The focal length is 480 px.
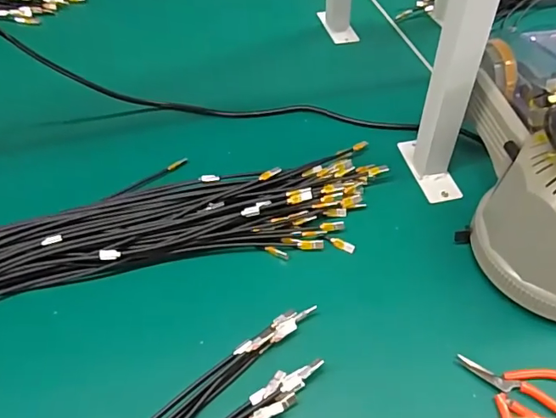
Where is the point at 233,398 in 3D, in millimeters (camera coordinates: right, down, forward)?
(-33, 145, 370)

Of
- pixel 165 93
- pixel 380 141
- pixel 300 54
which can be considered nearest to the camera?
pixel 380 141

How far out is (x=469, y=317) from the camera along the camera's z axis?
0.400 metres

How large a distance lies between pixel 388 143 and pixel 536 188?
0.225 metres

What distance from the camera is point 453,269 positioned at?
0.435m

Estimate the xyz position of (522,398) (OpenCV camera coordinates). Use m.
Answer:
(0.188, 0.146, 0.351)

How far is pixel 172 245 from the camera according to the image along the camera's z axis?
17.98 inches

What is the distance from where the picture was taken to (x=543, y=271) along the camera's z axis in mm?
377

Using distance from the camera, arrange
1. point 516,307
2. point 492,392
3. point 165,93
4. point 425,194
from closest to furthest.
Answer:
point 492,392
point 516,307
point 425,194
point 165,93

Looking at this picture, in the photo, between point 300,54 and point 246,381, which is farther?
point 300,54

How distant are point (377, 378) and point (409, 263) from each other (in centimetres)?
11.8

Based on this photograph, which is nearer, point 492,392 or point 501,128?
point 492,392

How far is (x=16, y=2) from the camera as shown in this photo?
836 mm

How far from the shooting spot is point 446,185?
51.2cm

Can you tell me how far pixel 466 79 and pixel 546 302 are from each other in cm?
21.1

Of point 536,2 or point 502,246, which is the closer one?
point 502,246

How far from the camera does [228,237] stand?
0.467m

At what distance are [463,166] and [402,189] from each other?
7.9cm

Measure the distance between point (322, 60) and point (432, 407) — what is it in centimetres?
53.2

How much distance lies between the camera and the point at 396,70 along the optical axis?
0.707 meters

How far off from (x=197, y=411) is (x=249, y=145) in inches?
12.29

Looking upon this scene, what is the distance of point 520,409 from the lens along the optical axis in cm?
34.4

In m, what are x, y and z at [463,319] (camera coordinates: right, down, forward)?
(0.160, 0.095, 0.401)
